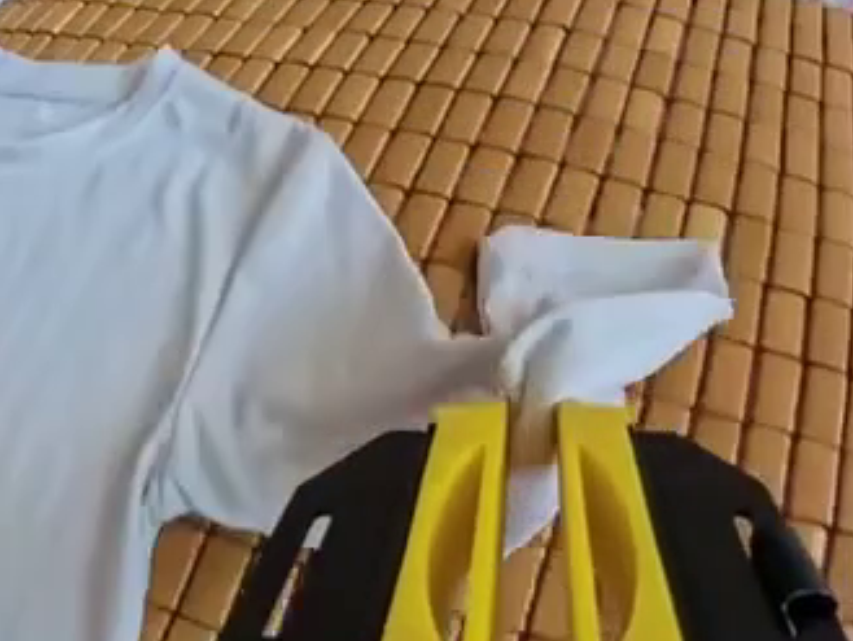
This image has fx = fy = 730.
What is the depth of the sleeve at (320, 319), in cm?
33.3
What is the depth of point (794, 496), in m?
0.307
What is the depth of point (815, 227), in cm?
36.6
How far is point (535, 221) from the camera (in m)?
0.359
